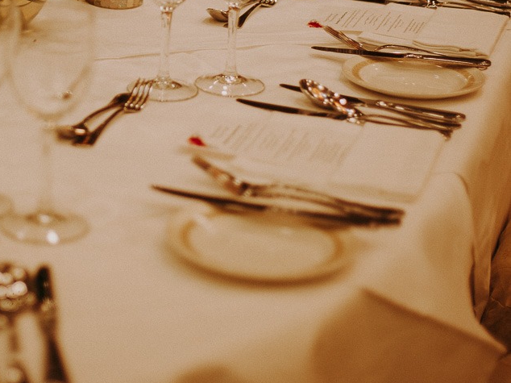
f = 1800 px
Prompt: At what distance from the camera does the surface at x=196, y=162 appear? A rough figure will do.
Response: 162 cm.

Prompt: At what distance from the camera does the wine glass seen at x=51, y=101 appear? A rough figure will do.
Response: 148 cm.

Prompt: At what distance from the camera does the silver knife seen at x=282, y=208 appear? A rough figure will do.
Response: 153 cm.

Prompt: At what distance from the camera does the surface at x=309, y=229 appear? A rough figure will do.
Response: 152 cm.

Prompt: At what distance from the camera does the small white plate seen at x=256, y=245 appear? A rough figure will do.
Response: 149 cm.

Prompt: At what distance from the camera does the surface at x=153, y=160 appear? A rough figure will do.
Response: 165 cm.

